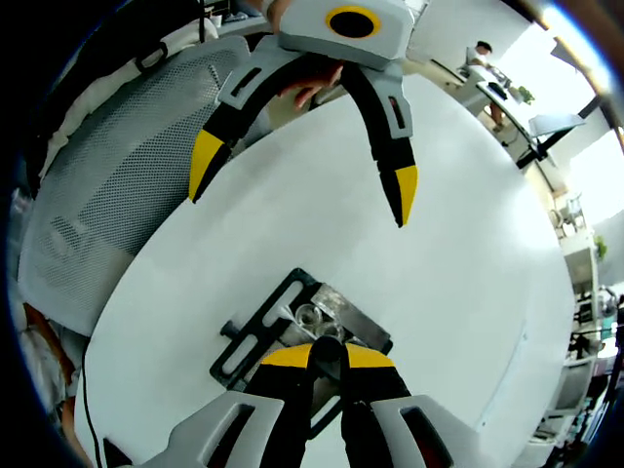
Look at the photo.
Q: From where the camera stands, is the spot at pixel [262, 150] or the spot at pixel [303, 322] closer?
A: the spot at pixel [303, 322]
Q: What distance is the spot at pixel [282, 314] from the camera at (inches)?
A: 6.5 in
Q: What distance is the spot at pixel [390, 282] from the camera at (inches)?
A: 9.1 in
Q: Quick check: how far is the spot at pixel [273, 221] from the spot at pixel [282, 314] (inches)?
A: 4.1 in
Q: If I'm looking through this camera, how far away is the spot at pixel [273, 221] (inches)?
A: 8.9 in
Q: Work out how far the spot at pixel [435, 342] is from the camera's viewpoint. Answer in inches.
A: 8.7 in
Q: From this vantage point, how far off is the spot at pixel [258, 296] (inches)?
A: 8.0 in
